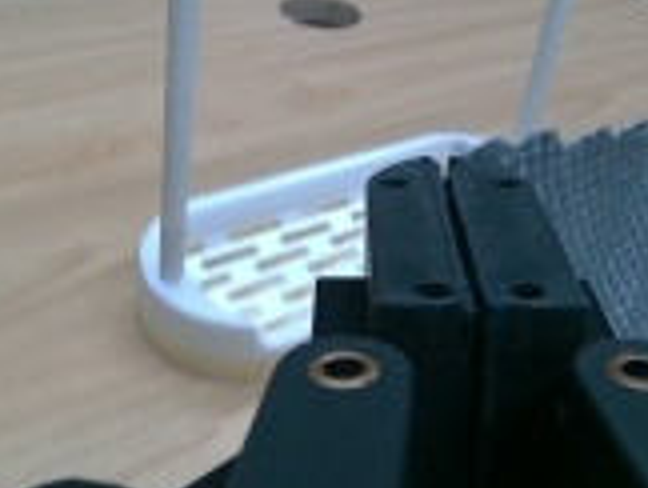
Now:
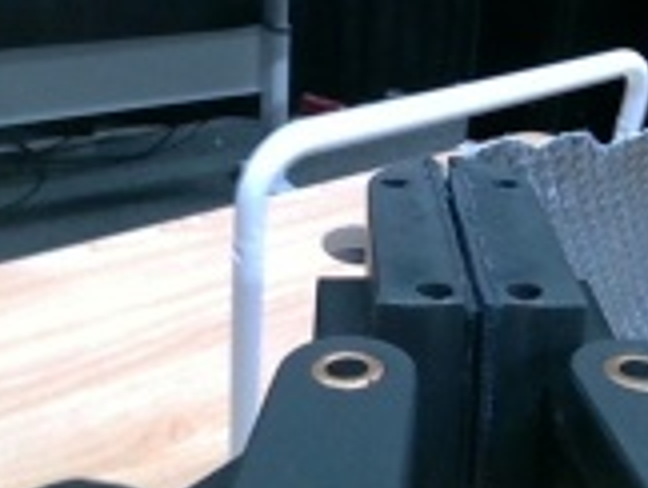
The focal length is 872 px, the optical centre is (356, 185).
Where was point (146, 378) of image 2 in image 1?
[86, 103]
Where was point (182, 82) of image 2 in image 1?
out of view
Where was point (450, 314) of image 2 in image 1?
on the gripper
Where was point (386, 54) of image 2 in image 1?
out of view
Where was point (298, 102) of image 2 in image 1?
out of view
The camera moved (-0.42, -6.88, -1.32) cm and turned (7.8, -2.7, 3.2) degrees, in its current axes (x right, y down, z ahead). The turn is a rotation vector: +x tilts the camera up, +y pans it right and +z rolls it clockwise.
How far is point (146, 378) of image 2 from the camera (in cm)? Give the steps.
Match in image 1: (86, 103)
Lens distortion: small
Without the rotation = (86, 103) rotated by (-7.8, 2.7, -3.2) degrees = (130, 236)
Disparity in y = 236 - 378 = -142 px
Pixels from centre = 236 - 185 = 51 px
Depth = (focal length · move down - pixels from centre · move ahead) / disparity = (872 · (-6.88) - 51 · (-1.32)) / (-142) = (-5999.36 - (-67.32)) / (-142) = -5932.04 / (-142) = 41.8 cm
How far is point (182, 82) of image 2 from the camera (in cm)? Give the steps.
Match in image 1: out of view, so can't triangulate
Depth by eye ≈ 179.3 cm
